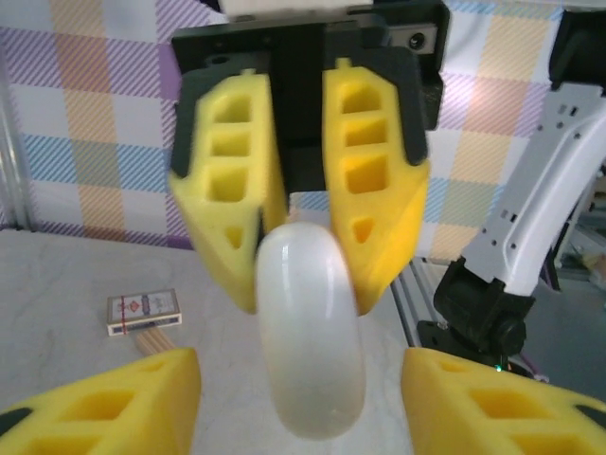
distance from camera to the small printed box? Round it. 48 cm
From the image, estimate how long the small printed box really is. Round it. 9 cm
